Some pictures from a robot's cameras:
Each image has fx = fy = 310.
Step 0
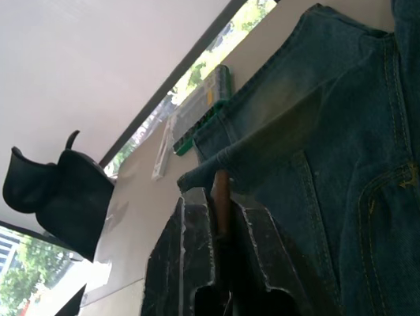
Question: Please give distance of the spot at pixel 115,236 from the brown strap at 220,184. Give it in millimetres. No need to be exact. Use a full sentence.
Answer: Measured in 3D, the distance from the spot at pixel 115,236 to the brown strap at 220,184 is 647 millimetres.

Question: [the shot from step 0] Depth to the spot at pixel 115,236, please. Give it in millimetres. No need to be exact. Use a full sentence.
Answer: The spot at pixel 115,236 has a depth from the camera of 676 millimetres.

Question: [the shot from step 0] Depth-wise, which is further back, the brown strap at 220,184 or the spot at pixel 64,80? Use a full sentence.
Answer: When the brown strap at 220,184 and the spot at pixel 64,80 are compared by camera distance, the farther is the spot at pixel 64,80.

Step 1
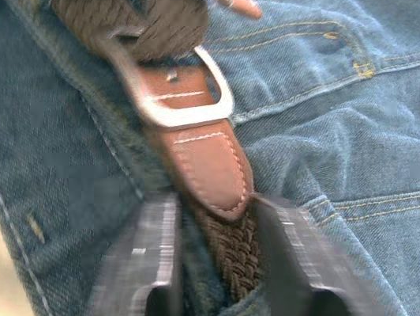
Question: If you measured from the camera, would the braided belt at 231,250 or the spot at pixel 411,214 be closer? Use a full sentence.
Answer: Comparing how far the braided belt at 231,250 and the spot at pixel 411,214 are from the camera, the nearer is the braided belt at 231,250.

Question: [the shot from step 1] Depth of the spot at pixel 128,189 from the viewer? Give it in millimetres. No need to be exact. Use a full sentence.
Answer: The range from the camera to the spot at pixel 128,189 is 106 millimetres.

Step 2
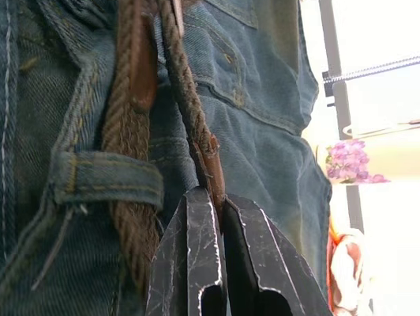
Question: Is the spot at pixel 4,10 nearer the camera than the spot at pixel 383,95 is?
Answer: Yes.

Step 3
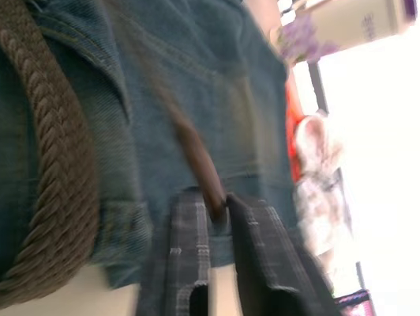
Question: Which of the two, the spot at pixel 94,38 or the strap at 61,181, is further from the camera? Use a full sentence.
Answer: Between the spot at pixel 94,38 and the strap at 61,181, the greater distance from the camera belongs to the spot at pixel 94,38.

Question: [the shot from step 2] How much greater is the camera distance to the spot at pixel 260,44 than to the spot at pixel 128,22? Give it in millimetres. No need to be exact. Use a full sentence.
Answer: With the spot at pixel 128,22 set to zero depth, the spot at pixel 260,44 sits at 195 millimetres.

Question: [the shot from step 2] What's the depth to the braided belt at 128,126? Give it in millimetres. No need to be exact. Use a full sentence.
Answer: From the lens, the braided belt at 128,126 is about 103 millimetres away.

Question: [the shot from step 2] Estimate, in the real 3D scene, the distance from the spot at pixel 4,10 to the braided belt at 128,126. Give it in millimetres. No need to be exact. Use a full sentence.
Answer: Between the spot at pixel 4,10 and the braided belt at 128,126, the distance is 51 millimetres.

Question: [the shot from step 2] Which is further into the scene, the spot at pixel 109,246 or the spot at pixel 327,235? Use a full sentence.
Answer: Depth comparison of the spot at pixel 109,246 and the spot at pixel 327,235: the farther is the spot at pixel 327,235.

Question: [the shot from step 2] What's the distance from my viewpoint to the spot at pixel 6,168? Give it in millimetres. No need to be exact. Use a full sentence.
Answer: The spot at pixel 6,168 appears at a camera distance of 84 millimetres.

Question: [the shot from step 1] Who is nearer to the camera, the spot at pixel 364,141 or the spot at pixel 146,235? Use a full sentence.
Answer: Between the spot at pixel 146,235 and the spot at pixel 364,141, the nearer to the camera turns out to be the spot at pixel 146,235.

